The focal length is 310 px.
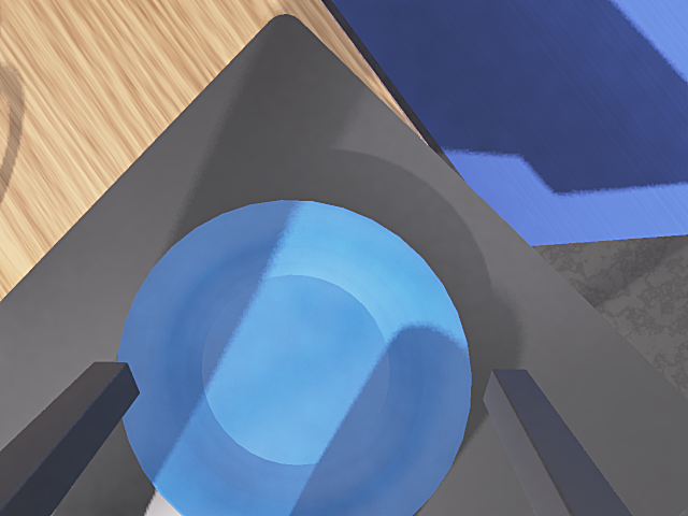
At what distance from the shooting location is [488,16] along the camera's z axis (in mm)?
530

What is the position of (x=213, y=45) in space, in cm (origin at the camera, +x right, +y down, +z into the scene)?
(-9.8, -16.0, 23.0)

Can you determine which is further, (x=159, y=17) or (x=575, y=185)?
(x=575, y=185)

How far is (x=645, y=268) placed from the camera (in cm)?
96.6

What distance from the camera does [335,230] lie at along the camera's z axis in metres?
0.206

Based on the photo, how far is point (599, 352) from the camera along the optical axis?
0.213m

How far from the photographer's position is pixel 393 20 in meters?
0.783

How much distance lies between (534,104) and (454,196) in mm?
498

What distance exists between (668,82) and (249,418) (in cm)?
58.3

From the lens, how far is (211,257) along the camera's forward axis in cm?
21.3

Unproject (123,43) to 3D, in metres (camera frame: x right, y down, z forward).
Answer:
(-0.169, -0.164, 0.234)

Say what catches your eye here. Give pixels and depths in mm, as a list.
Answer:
- plate [295, 368]: 220 mm

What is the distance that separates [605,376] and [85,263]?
38.8 cm

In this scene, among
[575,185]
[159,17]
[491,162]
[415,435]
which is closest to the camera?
[415,435]

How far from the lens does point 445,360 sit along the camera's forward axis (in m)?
0.202

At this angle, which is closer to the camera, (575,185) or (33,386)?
(33,386)

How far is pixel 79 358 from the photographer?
0.233m

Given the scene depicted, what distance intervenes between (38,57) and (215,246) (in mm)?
211
